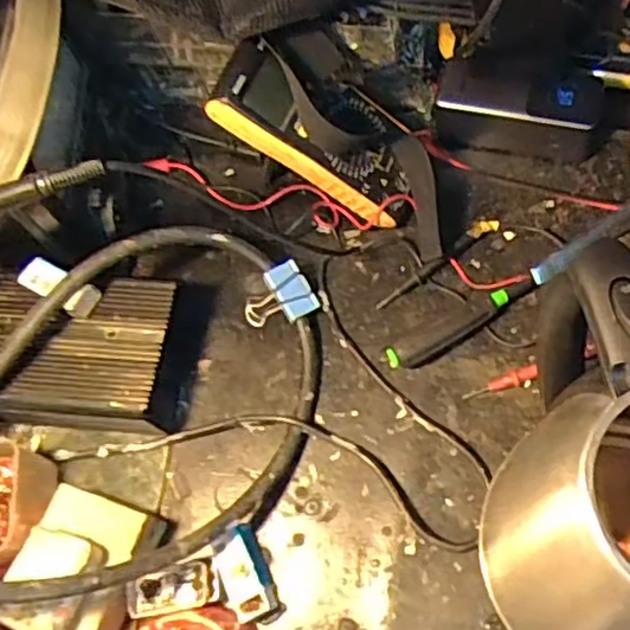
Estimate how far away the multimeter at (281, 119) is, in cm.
54.5
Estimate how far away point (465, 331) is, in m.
0.517
